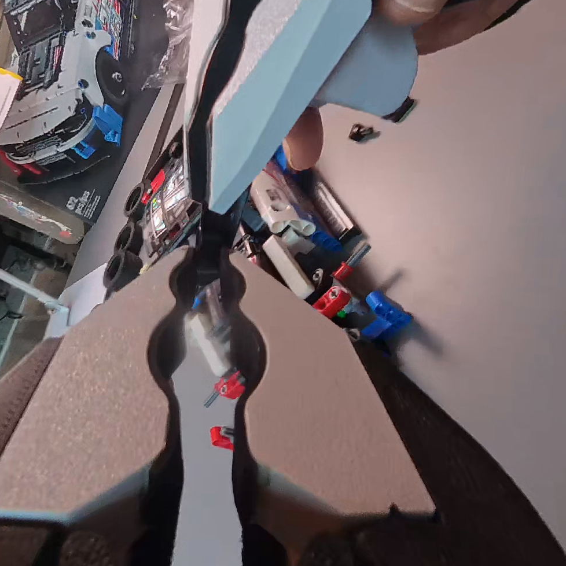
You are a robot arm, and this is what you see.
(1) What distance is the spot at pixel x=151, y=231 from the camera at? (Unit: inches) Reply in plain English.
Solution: From the viewpoint of this photo, the spot at pixel x=151, y=231 is 11.5 inches away.
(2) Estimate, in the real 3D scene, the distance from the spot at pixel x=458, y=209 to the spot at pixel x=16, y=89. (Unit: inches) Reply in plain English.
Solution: Between the spot at pixel x=458, y=209 and the spot at pixel x=16, y=89, the distance is 19.6 inches.
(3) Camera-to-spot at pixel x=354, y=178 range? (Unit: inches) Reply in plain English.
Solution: The distance between the lens and the spot at pixel x=354, y=178 is 11.3 inches.
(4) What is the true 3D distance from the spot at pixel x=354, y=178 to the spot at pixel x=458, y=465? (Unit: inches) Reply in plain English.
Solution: distance from the spot at pixel x=354, y=178 to the spot at pixel x=458, y=465 is roughly 9.1 inches
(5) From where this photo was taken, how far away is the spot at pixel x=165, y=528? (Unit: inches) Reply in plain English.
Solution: From the lens, the spot at pixel x=165, y=528 is about 10.5 inches away.
